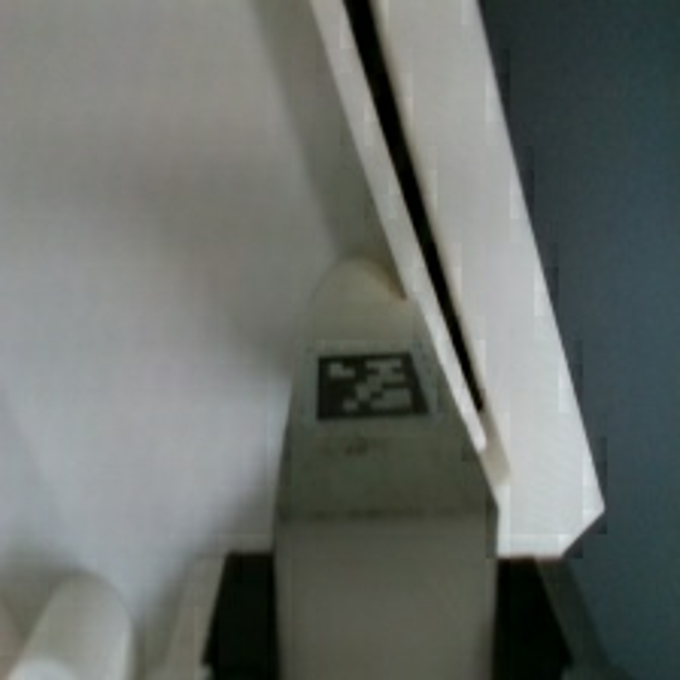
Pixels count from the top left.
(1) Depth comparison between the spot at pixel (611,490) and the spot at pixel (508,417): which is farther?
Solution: The spot at pixel (611,490).
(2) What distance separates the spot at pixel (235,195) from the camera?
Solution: 5.7 inches.
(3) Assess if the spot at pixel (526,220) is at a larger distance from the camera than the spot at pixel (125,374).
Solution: No.
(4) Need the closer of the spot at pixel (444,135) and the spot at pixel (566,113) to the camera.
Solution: The spot at pixel (444,135).
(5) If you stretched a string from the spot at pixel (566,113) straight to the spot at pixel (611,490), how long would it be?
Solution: 2.9 inches.
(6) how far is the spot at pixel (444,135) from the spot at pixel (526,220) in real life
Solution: 0.9 inches.
